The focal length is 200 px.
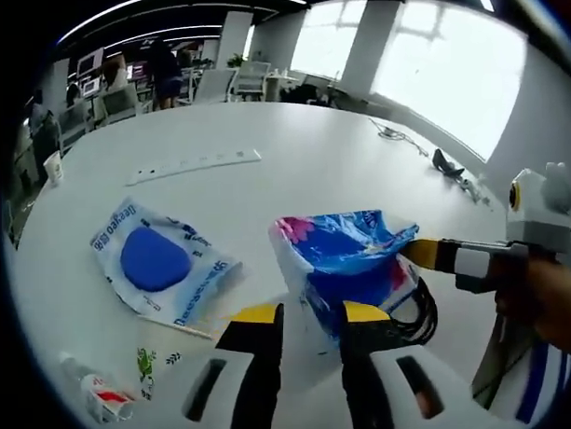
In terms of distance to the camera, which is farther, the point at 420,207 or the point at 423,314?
the point at 420,207

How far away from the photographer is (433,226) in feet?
1.151

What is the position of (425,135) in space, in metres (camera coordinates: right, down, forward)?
(1.519, -0.897, 1.650)

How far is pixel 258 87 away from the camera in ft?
8.555

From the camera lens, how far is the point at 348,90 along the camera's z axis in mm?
2400

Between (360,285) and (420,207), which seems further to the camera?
(420,207)

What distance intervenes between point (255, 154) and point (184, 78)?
2.587m

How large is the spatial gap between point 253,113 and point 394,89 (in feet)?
7.138

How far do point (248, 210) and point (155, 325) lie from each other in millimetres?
206

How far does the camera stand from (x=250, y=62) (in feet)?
7.407

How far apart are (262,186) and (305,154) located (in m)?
0.184

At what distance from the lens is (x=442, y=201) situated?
1.495 feet

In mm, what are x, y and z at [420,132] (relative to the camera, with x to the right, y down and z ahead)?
(1484, -939, 1688)

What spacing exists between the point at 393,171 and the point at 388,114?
6.705 ft

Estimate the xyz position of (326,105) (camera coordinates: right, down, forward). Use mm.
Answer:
(527, -1490, 2363)

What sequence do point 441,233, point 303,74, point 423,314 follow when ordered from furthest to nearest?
point 303,74 > point 441,233 > point 423,314

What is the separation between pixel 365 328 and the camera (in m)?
0.073

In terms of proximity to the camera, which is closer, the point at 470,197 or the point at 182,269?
the point at 182,269

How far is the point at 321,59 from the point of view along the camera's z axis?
8.722ft

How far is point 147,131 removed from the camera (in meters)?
0.482

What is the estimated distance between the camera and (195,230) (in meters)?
0.240

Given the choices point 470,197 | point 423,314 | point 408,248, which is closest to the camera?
point 408,248

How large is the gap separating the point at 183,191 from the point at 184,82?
2686mm
